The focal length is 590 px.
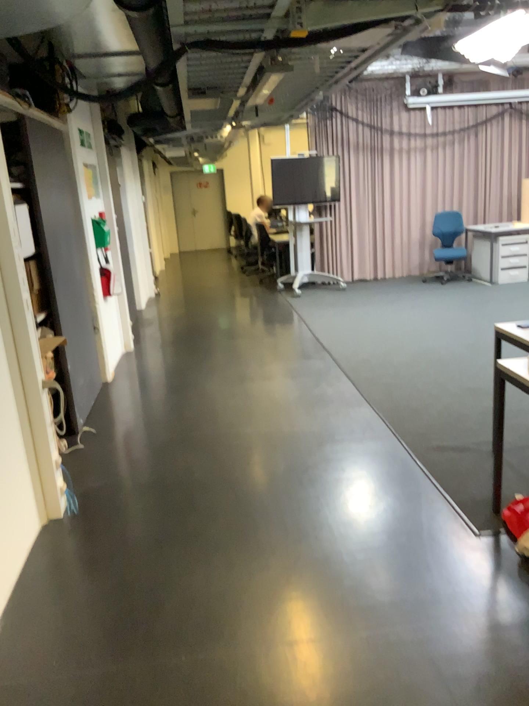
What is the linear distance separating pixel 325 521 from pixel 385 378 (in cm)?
215

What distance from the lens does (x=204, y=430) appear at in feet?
13.1

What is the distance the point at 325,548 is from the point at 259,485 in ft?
2.22

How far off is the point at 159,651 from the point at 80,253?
303 cm

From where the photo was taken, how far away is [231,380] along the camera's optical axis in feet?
16.3

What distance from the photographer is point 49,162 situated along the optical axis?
159 inches

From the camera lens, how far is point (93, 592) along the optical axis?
242cm

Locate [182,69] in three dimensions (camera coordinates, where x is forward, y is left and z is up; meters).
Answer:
(2.79, 0.38, 1.30)

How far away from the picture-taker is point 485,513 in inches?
110

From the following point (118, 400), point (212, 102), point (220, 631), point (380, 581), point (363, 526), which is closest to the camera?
point (220, 631)

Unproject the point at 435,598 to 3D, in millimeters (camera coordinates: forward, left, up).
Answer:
(2258, -658, -967)

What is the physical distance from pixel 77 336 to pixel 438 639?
2.99 metres

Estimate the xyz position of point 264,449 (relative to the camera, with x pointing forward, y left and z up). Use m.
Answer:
(3.64, -0.01, -0.64)

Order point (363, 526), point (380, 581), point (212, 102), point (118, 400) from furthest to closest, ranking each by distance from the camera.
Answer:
point (118, 400), point (212, 102), point (363, 526), point (380, 581)

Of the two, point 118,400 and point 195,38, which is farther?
point 118,400

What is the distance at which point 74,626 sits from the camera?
2.24m

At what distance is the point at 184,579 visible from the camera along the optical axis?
2.47 metres

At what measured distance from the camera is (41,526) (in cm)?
288

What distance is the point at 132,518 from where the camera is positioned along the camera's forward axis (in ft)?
9.71

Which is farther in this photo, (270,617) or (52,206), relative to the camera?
(52,206)

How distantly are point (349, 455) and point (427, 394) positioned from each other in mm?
1118

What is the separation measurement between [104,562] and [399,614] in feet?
4.21
